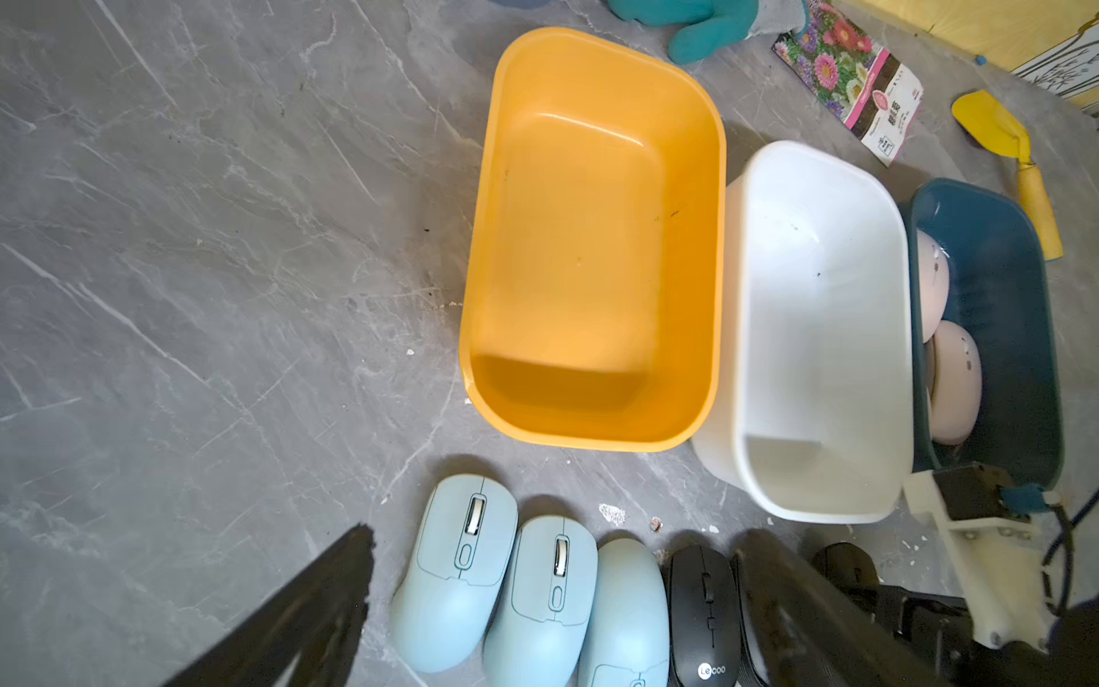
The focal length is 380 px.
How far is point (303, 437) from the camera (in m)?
0.238
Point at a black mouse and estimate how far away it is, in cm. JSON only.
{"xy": [704, 597], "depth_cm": 27.0}
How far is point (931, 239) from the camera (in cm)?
37.4
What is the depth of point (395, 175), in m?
0.272
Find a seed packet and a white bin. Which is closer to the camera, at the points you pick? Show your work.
Seed packet: at (856, 77), depth ~ 40.8 cm
White bin: at (803, 435), depth ~ 33.1 cm
Depths: 33.1 < 40.8
Closer: white bin
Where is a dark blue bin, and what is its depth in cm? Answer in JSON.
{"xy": [979, 225], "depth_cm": 35.0}
